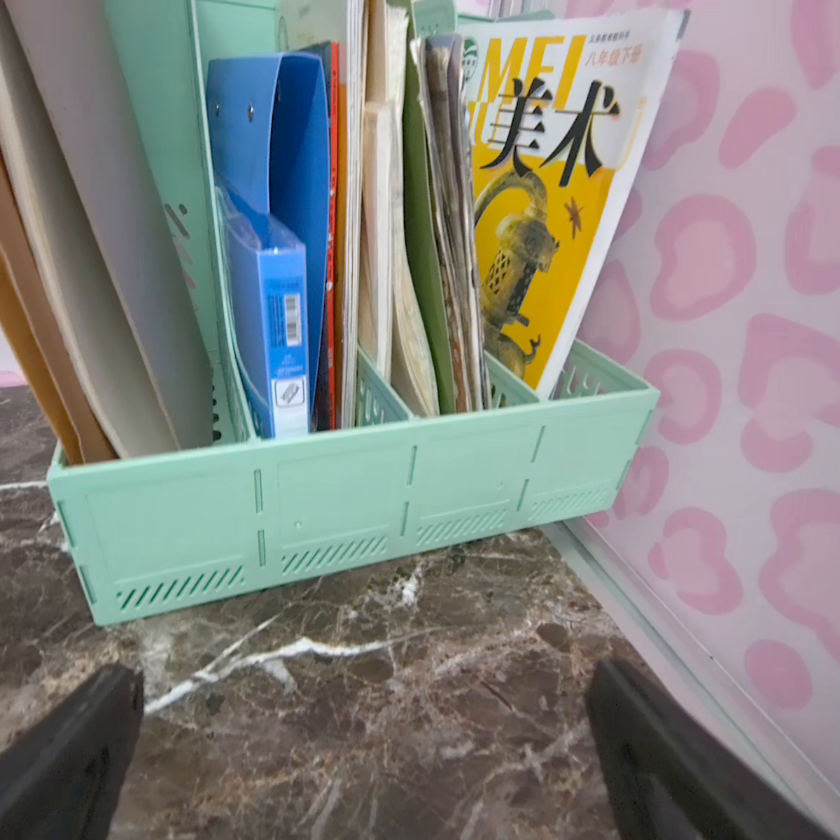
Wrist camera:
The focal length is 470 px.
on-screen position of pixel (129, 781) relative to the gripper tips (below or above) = Below.
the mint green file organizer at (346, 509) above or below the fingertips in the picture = Above.
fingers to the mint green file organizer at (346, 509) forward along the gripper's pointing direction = 5 inches.
